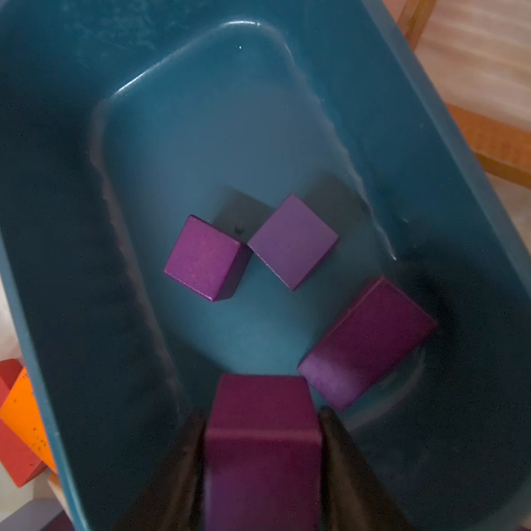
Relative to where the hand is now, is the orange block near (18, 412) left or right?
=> Left.
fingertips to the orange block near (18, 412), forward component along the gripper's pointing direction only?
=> Approx. 38 mm.
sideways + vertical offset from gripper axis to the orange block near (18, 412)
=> Left 121 mm and down 44 mm.
